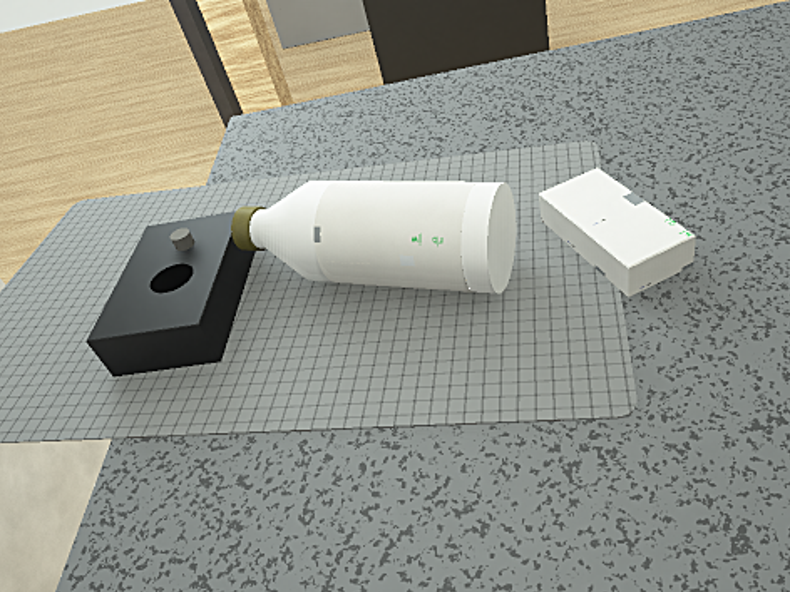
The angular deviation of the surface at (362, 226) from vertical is 46°.
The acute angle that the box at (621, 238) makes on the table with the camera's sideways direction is 68°.
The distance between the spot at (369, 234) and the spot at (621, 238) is 5.8 inches.
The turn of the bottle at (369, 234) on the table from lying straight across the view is 20°.
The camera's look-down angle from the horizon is 40°.
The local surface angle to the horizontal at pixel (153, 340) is 89°.
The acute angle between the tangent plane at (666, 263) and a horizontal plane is 90°.
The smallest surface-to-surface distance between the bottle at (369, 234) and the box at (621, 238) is 1.0 inches.
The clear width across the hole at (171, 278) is 1.1 inches.
